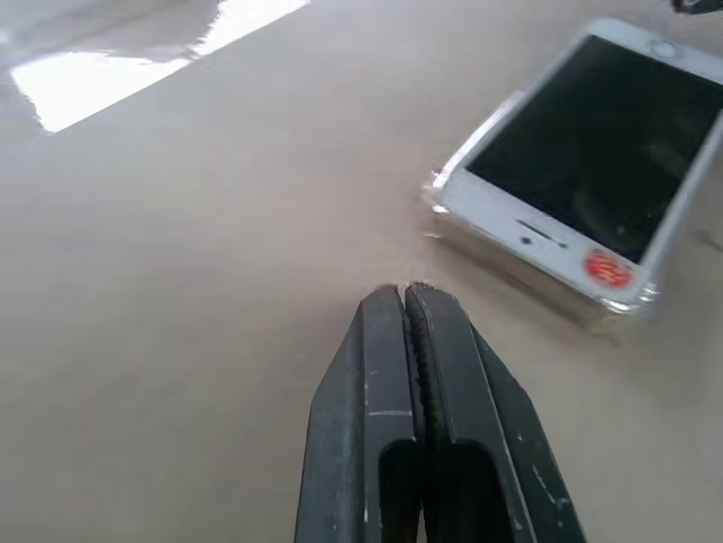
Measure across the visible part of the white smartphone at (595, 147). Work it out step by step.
Physical size ≈ 5.9 cm
Edges: (509, 102), (691, 197)
Size in the image = √((691 - 509)² + (197 - 102)²) = 205 px
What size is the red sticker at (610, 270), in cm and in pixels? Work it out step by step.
Physical size ≈ 1.1 cm
Edges: (588, 256), (628, 283)
Size in the image = √((628 - 588)² + (283 - 256)²) = 48 px
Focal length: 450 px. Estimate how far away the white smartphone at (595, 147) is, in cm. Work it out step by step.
Depth = focal length · physical size / size in the image = 450 · 5.9 / 205 = 13.0 cm
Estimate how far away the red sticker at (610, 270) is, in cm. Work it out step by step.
Depth = focal length · physical size / size in the image = 450 · 1.1 / 48 = 10.3 cm
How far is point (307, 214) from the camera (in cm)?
12.2
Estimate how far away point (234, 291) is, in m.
0.10
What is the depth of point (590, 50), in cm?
16.0
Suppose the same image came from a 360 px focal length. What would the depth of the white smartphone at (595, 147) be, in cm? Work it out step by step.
Depth = focal length · physical size / size in the image = 360 · 5.9 / 205 = 10.4 cm
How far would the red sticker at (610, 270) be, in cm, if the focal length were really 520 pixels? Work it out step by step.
Depth = focal length · physical size / size in the image = 520 · 1.1 / 48 = 11.9 cm
